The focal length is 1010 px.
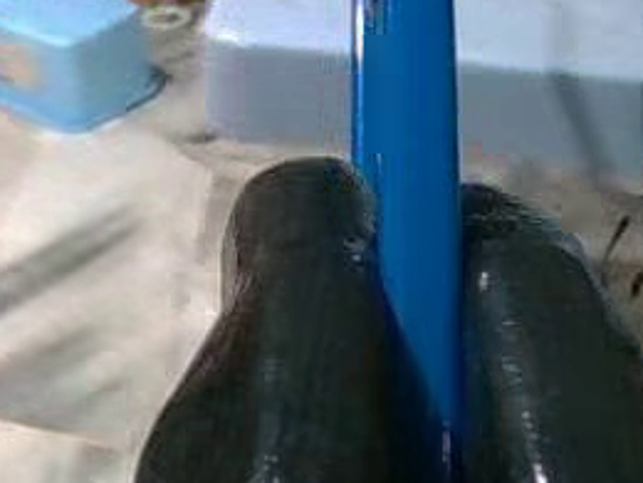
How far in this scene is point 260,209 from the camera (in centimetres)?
8.4

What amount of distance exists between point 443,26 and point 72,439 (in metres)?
1.126

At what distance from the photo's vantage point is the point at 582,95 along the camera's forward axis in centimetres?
36.4

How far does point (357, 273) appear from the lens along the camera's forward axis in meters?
0.073

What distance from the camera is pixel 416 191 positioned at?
0.256ft

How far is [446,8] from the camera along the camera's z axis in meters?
0.088

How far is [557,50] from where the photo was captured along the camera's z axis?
0.373 m

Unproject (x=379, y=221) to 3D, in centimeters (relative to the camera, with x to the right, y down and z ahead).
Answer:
(0.5, -0.2, 7.8)

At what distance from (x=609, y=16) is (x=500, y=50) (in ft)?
0.217

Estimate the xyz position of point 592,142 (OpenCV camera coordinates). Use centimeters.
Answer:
(10.1, -3.7, 37.3)

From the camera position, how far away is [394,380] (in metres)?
0.071

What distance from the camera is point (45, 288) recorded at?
1349 millimetres

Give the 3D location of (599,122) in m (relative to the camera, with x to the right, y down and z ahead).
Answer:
(0.103, -0.044, 0.369)

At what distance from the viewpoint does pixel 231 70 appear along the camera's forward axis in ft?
1.208
